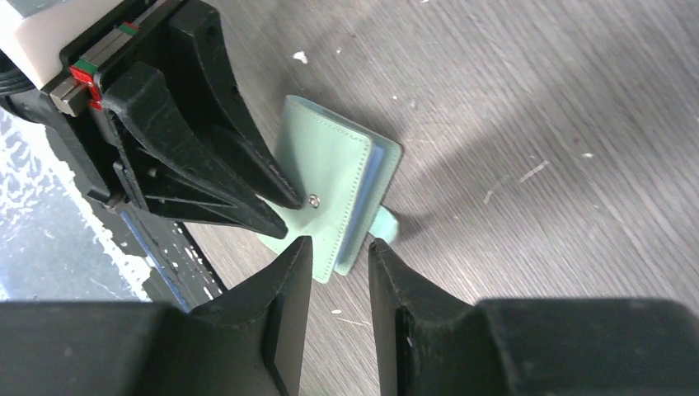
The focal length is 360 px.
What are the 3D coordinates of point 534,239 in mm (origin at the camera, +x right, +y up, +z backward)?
(104, -20, -195)

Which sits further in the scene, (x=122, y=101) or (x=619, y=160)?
(x=619, y=160)

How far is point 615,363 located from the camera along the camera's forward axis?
3.0 cm

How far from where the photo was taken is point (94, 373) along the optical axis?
0.099 ft

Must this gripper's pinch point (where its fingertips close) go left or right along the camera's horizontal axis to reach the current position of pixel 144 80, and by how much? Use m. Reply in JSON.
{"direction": "left", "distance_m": 0.070}

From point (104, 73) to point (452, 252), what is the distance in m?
0.19

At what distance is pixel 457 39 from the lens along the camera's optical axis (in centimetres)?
18.3

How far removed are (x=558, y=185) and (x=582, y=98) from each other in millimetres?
43

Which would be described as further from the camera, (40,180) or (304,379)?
(40,180)

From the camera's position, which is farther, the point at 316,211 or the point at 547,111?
the point at 316,211

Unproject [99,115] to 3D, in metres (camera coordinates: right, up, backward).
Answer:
(-0.096, 0.034, -0.138)

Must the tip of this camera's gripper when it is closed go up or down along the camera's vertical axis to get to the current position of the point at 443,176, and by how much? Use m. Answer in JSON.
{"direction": "up", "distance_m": 0.033}

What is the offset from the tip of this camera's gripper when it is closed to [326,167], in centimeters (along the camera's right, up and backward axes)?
(-0.8, 3.8, -6.0)

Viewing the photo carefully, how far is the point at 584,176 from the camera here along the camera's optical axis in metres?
0.18

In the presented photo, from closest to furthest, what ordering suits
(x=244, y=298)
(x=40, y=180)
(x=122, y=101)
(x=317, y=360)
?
(x=244, y=298) < (x=122, y=101) < (x=317, y=360) < (x=40, y=180)

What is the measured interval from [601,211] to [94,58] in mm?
230

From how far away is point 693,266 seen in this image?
167 millimetres

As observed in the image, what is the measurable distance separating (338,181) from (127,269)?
12.07 inches

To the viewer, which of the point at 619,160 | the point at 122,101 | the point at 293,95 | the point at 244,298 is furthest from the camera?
the point at 293,95

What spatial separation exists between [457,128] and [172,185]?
0.16 meters

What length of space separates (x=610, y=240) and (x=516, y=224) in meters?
0.04

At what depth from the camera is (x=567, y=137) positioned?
0.17m

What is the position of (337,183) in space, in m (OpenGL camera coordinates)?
(-0.005, 0.011, -0.209)

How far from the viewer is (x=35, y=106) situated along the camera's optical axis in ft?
0.49

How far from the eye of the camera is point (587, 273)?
0.19 metres

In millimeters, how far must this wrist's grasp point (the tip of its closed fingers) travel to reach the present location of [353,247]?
98

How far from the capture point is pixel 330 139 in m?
0.20
